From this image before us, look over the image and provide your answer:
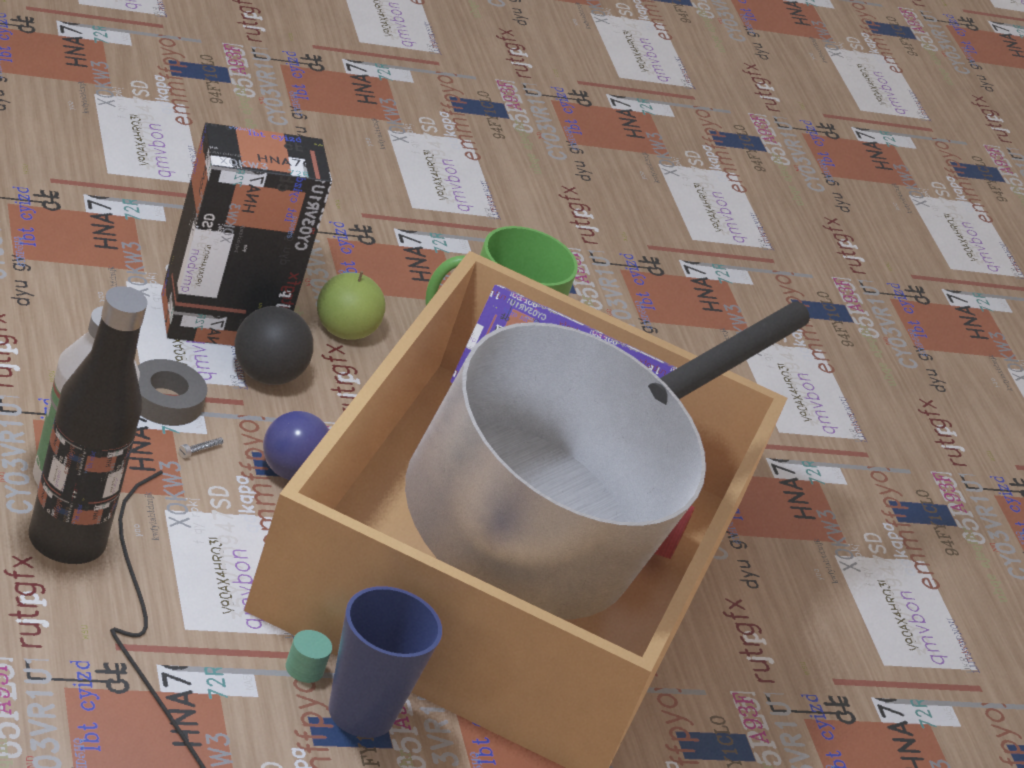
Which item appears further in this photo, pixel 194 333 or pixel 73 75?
pixel 73 75

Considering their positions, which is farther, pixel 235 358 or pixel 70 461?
pixel 235 358

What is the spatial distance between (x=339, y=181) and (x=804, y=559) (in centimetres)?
59.7

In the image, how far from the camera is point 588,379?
1974 mm

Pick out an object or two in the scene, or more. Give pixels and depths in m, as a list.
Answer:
- pot (571, 453): 2.017 m

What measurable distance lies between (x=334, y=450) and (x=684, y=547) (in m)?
0.359

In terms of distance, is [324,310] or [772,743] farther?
[324,310]

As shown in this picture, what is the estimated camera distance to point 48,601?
6.131ft

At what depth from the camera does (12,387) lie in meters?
2.047

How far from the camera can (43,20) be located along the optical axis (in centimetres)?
249.7

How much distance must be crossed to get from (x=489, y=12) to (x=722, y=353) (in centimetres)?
89.7

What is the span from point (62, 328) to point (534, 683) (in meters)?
0.546

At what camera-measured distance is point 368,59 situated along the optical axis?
2620 mm

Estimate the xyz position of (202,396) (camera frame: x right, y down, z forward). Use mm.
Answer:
(-254, 10, 2077)

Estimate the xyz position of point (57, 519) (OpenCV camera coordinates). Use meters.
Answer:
(-0.338, 0.101, 1.882)

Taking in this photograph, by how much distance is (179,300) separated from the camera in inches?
83.91

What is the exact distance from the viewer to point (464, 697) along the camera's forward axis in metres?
1.889

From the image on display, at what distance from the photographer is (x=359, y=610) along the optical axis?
1839 millimetres
